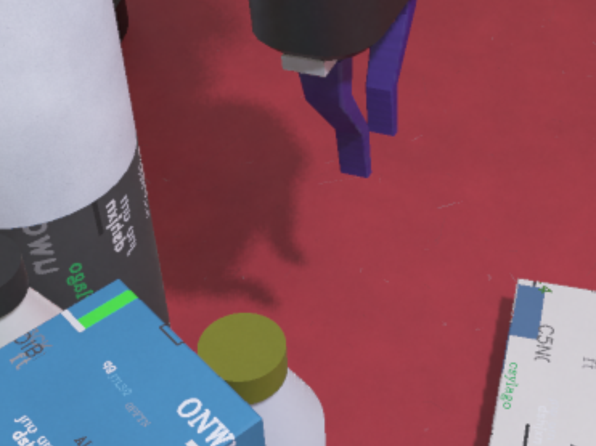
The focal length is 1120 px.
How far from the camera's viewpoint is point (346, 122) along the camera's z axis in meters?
0.397

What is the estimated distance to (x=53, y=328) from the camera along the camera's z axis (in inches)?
12.35

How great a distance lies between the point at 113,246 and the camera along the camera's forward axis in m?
0.448

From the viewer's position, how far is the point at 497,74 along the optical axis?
0.728 m

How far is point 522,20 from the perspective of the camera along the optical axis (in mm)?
772
